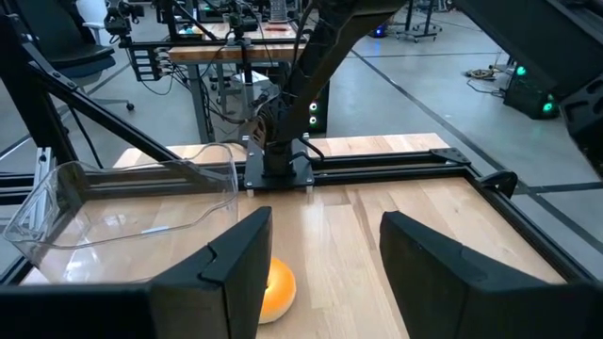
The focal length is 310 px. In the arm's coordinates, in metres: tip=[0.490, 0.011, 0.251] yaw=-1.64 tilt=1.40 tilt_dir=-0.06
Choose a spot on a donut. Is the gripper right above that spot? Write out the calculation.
Donut: pixel (279, 295)
Where the gripper would land: below the image
Offset right in the image ≈ -0.040 m
Offset up in the image ≈ 0.145 m
Image right, in the arm's axes = (cos(yaw), sin(yaw)) = (cos(-1.64), sin(-1.64)) = (-0.069, -0.998)
Image up, in the arm's axes = (-sin(yaw), cos(yaw)) = (0.998, -0.069)
Move = offset right · image right + offset up · image up = -0.040 · (-0.069, -0.998) + 0.145 · (0.998, -0.069) = (0.147, 0.030) m
Target = tip + move = (0.490, 0.011) + (0.147, 0.030) = (0.637, 0.041) m
Distance to move = √(0.147² + 0.030²) = 0.150 m
Lined up (within 0.02 m)? 0.150 ≥ 0.02, so no
